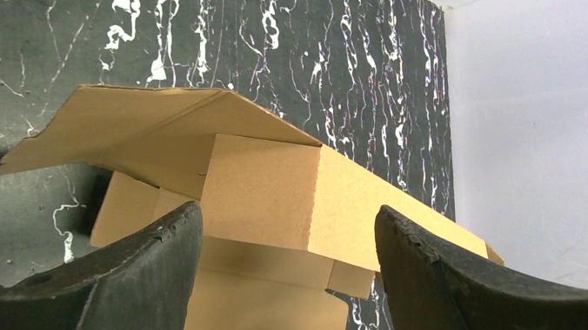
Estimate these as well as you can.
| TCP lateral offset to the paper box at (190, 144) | Left: 60 mm. |
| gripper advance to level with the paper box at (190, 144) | 72 mm. |
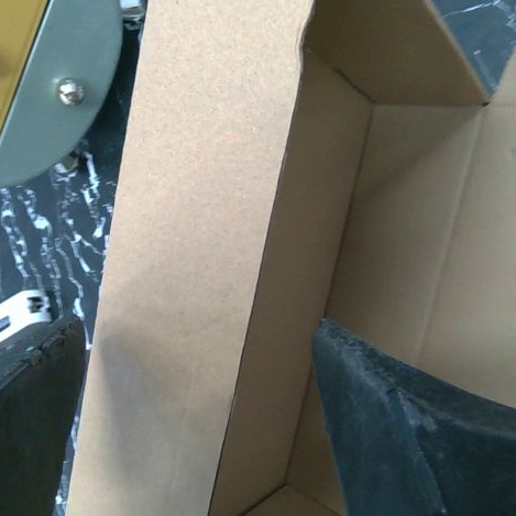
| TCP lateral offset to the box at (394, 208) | Right: 111 mm. |
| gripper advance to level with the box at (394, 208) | 119 mm. |
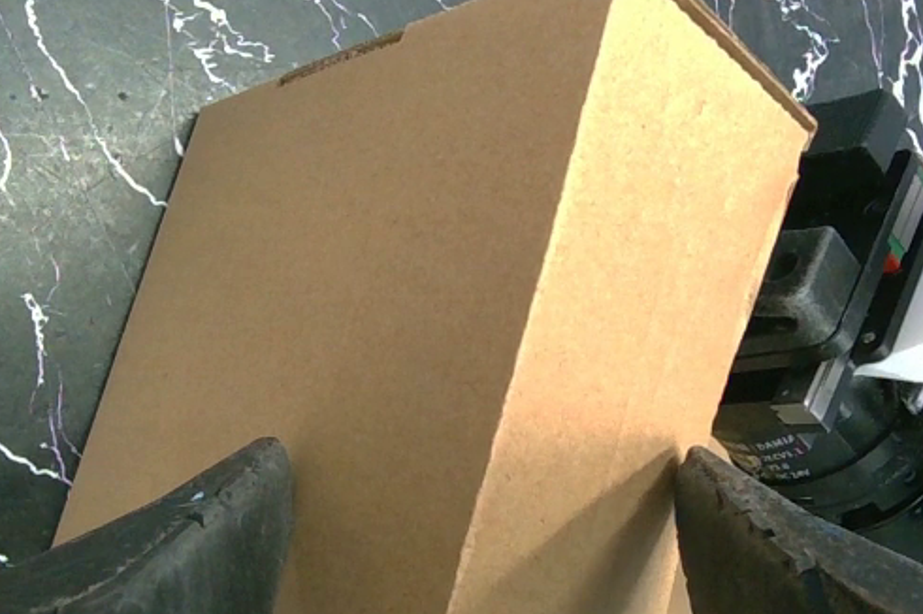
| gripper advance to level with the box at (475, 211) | 20 mm. |
